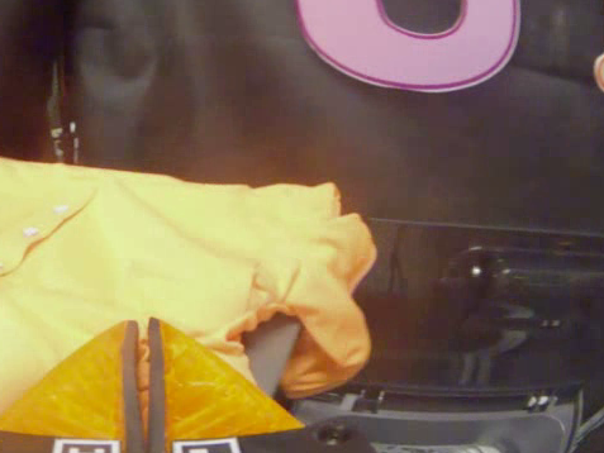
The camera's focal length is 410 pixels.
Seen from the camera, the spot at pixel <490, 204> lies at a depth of 46 centimetres.
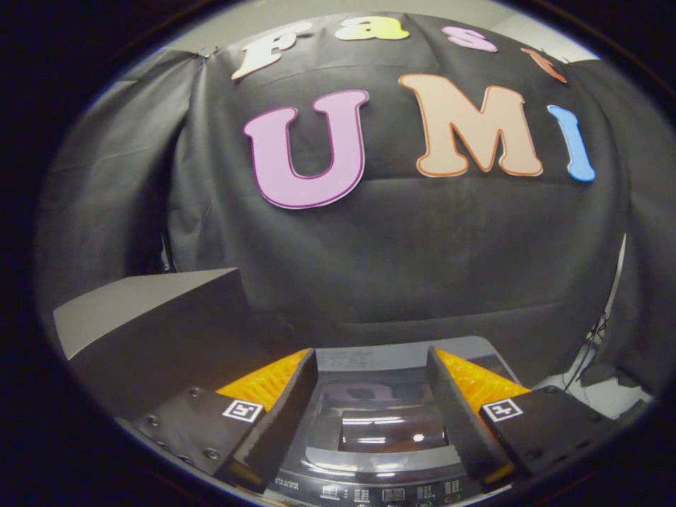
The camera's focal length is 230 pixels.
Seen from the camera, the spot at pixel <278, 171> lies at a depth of 45 centimetres.
